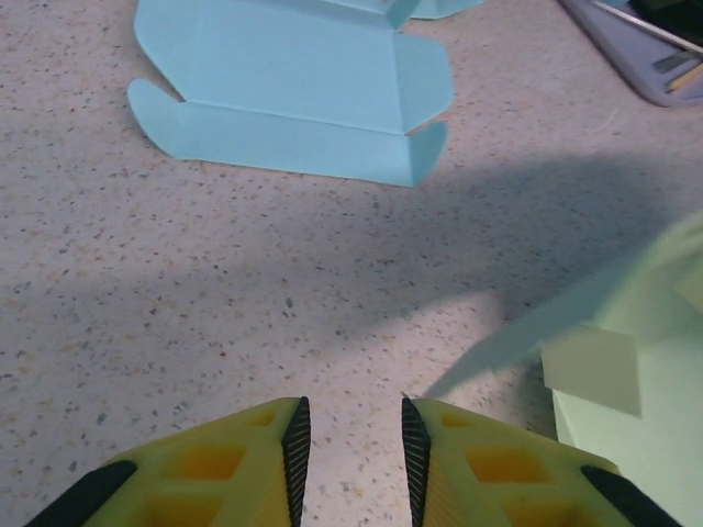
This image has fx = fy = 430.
1. Find the depth of the point at <282, 281>.
225 mm.
2. Find the depth of the point at <449, 60>.
354 mm.
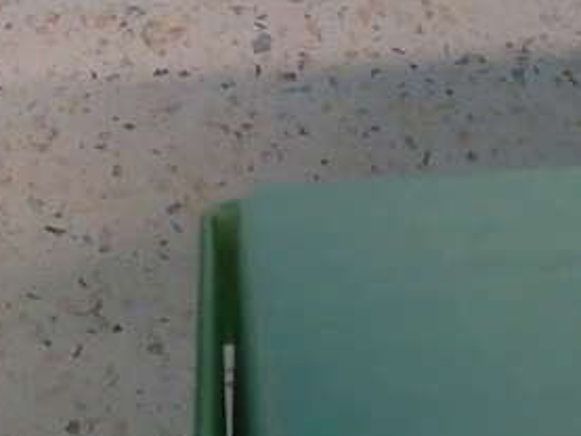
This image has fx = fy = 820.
3. Find the depth of the point at <45, 363>.
144 mm.
4. Find the depth of the point at <254, 189>.
160 mm.
